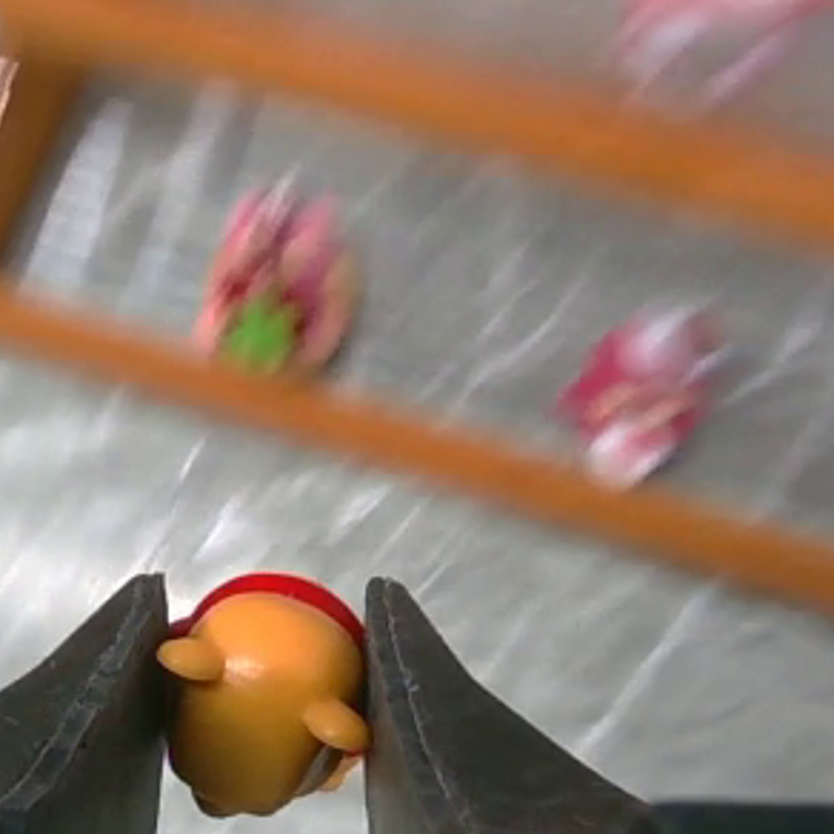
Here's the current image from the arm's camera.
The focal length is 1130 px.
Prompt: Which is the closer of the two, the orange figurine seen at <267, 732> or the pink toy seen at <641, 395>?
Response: the orange figurine

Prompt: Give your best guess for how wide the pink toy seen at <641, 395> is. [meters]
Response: 0.063 m

